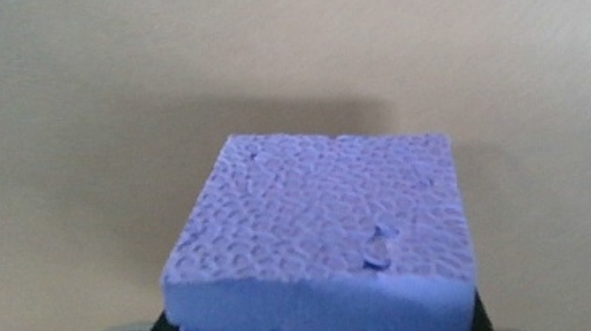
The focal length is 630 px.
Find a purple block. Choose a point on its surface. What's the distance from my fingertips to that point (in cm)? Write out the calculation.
Where the fingertips would meet: at (332, 314), depth ≈ 16.4 cm
Purple block: at (322, 252), depth ≈ 11.7 cm
Ahead = object depth - fingertip depth = 11.7 - 16.4 = -4.7 cm
Right of the fingertips ≈ 0.1 cm
Down from the fingertips ≈ -3.0 cm
Straight-line distance = √(ahead² + right² + down²) = √((-4.7)² + 0.1² + (-3.0)²) = 5.6 cm
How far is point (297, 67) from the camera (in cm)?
20.0
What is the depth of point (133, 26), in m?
0.197
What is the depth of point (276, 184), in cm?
14.0
